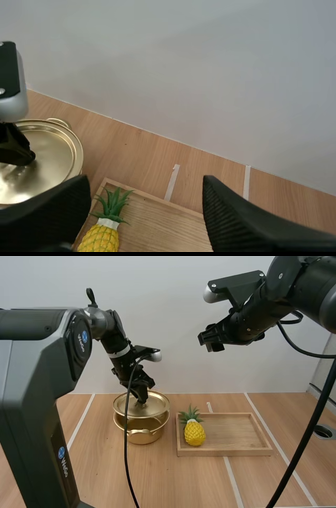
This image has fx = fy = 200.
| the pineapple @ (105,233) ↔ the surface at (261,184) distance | 351mm. |
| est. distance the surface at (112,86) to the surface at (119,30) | 129mm. |
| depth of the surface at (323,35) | 235mm. |
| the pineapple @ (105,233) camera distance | 310mm. |
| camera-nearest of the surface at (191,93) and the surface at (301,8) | The surface at (301,8). |
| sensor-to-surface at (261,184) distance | 468mm. |
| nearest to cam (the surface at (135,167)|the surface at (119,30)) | The surface at (119,30). |
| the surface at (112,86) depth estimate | 414mm. |
